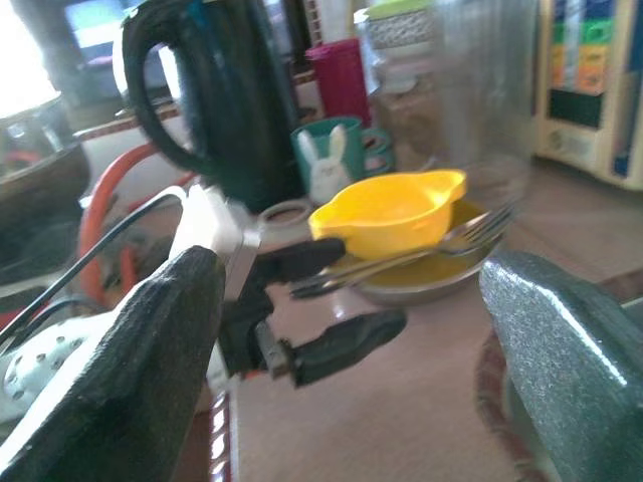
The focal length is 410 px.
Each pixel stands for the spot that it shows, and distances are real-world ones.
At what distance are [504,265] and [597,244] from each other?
1.011ft

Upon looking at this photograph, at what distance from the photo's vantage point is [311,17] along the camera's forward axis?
86.4 centimetres

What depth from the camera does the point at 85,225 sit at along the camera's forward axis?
16.28 inches

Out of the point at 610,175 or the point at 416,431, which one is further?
the point at 610,175

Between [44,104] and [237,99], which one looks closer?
[237,99]

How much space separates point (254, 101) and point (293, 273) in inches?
11.18

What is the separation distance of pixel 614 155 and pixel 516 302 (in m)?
0.364

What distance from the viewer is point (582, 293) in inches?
2.79

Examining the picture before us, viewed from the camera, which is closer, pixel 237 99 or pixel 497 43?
pixel 497 43

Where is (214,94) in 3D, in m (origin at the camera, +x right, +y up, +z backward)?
(-0.126, 0.166, -0.472)

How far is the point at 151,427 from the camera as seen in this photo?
0.063m

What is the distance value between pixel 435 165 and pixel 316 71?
36.0 cm

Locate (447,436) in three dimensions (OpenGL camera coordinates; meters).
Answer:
(0.069, -0.110, -0.220)

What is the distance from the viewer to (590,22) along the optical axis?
346mm

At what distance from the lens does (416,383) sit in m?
0.254

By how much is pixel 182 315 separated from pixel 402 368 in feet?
0.719

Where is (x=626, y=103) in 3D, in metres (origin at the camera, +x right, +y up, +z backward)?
(0.256, 0.111, -0.335)

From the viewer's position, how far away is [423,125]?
1.481 ft

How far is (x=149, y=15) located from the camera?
1.384 feet

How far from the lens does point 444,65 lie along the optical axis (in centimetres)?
38.6

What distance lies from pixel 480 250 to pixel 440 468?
0.176m

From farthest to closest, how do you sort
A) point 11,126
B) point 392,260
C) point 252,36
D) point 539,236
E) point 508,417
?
point 11,126, point 252,36, point 539,236, point 392,260, point 508,417

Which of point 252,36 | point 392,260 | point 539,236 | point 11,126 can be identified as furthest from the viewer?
point 11,126
